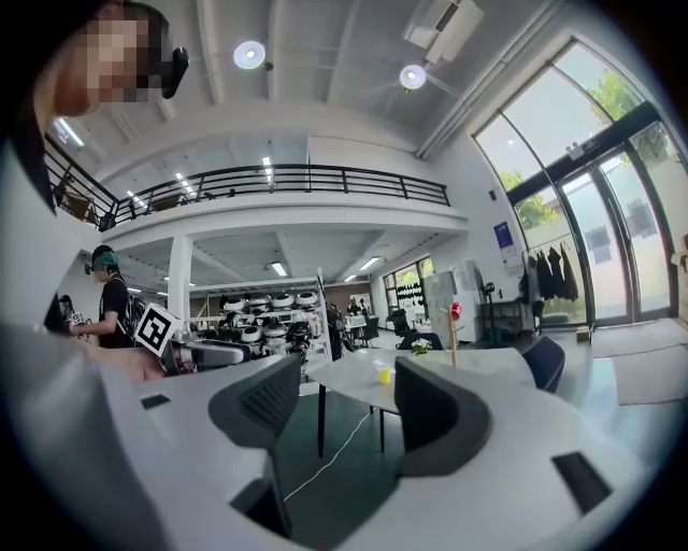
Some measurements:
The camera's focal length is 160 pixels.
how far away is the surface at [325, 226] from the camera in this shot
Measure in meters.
Close to 2.39 m.
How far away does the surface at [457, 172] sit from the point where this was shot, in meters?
3.07 m or so.
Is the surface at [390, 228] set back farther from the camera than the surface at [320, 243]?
No
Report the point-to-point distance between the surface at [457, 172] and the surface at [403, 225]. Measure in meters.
2.38 m or so.
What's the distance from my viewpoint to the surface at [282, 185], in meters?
I'd estimate 2.52 m.
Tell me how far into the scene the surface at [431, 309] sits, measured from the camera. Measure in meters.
The surface at [431, 309] sits about 3.88 m away.
